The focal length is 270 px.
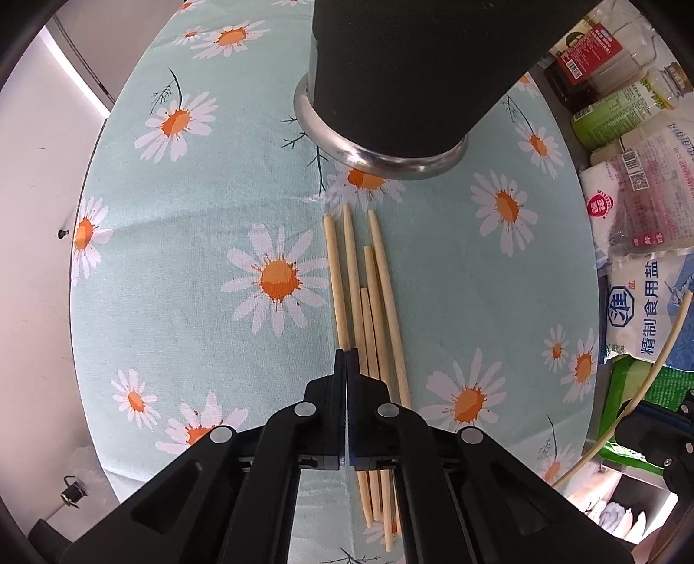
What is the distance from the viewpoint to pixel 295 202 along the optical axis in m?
0.134

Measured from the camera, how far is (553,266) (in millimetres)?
161

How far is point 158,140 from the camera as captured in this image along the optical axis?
122 millimetres

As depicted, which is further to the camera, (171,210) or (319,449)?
(171,210)

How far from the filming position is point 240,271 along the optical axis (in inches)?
5.03

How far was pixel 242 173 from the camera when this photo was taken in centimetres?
13.1

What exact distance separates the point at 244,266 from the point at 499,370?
164mm

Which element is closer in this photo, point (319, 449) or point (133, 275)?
point (319, 449)

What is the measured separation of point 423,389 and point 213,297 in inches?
4.86

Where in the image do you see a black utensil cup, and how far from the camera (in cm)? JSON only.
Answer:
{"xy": [412, 65], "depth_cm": 7.0}

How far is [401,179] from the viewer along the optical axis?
0.144m

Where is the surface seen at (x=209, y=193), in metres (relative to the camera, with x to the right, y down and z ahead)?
(-0.077, -0.054, 0.127)

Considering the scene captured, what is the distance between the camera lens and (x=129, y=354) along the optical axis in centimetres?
11.4

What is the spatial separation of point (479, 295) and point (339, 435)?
4.69 inches

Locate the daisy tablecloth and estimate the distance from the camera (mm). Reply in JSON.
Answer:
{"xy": [195, 260], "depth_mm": 124}

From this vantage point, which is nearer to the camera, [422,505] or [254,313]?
[422,505]

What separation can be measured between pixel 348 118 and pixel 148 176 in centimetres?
12.6

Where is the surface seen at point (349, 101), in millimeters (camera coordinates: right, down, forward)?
(1, -88, 103)

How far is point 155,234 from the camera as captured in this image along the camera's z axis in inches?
4.75
